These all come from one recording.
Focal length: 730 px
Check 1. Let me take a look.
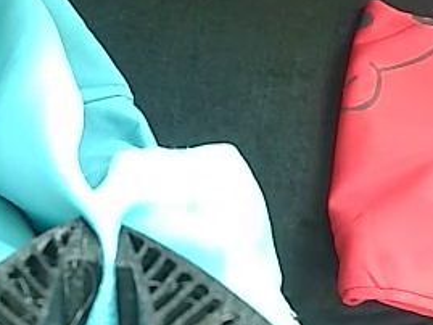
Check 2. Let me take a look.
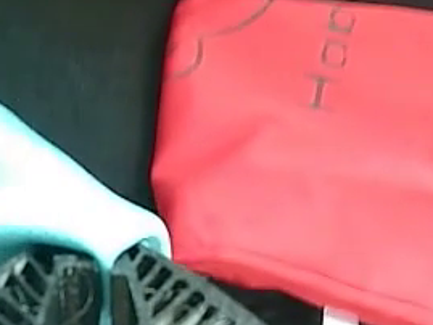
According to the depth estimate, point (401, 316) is 29 centimeters from the camera.
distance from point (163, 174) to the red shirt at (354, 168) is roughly 8 centimeters
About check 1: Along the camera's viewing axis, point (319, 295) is 33 centimeters out.
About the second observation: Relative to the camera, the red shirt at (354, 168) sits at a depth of 30 centimeters.
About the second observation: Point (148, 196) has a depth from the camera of 30 centimeters.
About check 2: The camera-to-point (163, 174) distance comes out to 28 centimeters.
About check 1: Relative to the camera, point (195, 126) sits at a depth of 33 centimeters.
